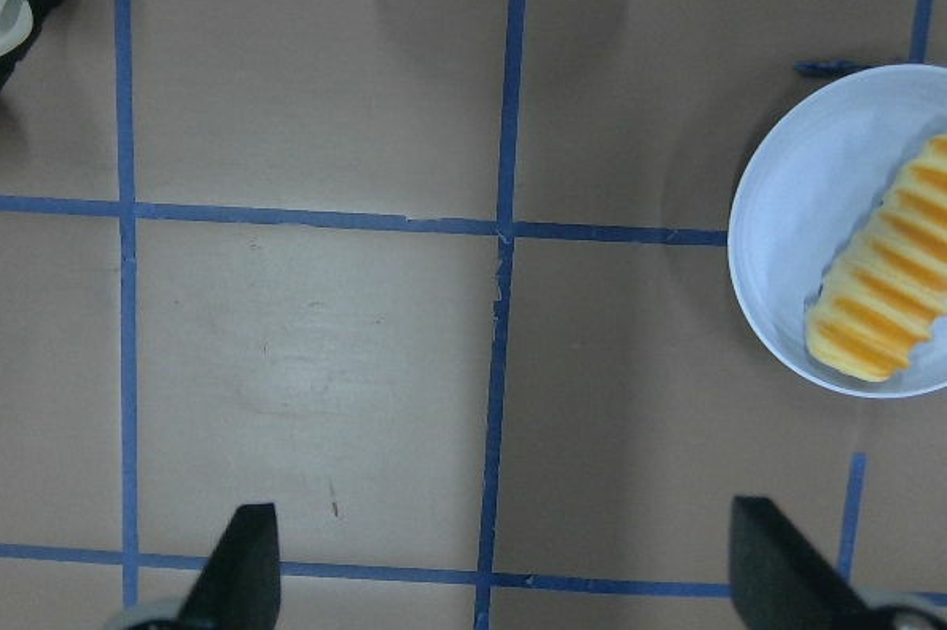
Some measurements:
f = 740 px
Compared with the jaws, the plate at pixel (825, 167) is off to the right.
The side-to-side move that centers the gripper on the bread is 24 centimeters right.
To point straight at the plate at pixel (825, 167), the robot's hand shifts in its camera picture up.
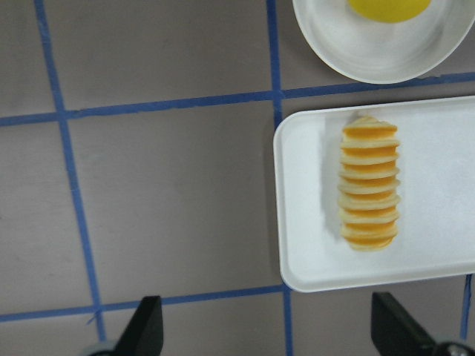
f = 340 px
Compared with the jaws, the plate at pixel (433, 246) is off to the right.
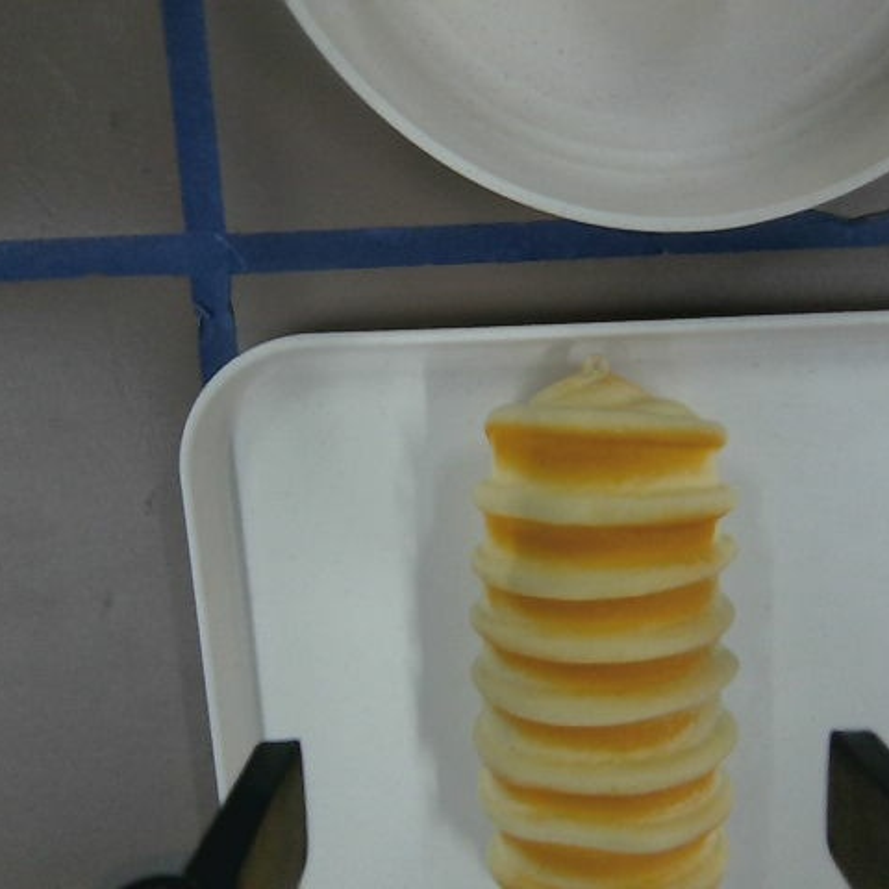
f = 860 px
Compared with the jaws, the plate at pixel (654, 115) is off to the right.
